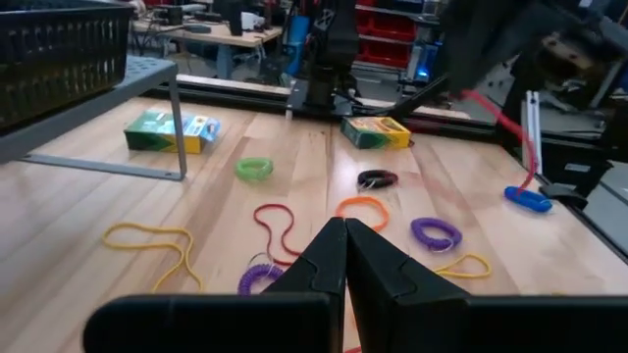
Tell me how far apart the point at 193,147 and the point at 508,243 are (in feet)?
1.34

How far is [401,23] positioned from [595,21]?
3837 millimetres

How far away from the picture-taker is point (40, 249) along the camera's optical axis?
0.27m

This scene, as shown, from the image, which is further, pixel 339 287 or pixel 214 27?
pixel 214 27

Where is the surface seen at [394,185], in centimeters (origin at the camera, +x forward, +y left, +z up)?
(43.0, -10.6, -0.9)

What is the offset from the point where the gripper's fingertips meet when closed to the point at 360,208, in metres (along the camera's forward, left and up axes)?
(0.266, -0.042, -0.015)

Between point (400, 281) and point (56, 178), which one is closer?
point (400, 281)

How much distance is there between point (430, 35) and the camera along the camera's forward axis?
3.54 meters

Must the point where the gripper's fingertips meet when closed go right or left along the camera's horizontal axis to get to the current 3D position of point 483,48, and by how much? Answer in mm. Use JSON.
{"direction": "right", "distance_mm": 108}

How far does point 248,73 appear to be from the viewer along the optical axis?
106.67 inches

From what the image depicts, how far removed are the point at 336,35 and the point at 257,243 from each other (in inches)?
14.82

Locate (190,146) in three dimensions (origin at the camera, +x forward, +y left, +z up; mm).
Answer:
(436, 173, 45)

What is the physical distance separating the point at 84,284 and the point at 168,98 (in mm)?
445

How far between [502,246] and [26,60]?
0.42 m

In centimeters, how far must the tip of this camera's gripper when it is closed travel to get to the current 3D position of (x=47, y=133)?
18.3

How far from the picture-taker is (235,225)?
32.6 centimetres

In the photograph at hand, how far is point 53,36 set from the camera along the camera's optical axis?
0.538 feet

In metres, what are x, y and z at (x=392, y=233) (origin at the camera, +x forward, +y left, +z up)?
(0.343, -0.082, -0.059)

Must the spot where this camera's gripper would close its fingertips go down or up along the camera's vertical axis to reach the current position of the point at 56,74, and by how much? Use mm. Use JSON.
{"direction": "up", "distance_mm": 77}

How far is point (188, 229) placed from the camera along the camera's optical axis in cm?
31.1

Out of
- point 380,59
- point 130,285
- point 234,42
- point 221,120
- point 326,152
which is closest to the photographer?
point 130,285

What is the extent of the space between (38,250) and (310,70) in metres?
0.45

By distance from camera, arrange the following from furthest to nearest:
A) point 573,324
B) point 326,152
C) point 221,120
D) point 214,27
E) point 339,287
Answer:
point 214,27 > point 221,120 > point 326,152 > point 339,287 > point 573,324

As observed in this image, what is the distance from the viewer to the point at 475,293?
0.931 ft

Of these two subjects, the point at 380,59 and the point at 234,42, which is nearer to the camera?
the point at 234,42

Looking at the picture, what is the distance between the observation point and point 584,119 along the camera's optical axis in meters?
3.47

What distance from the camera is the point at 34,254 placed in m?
0.26
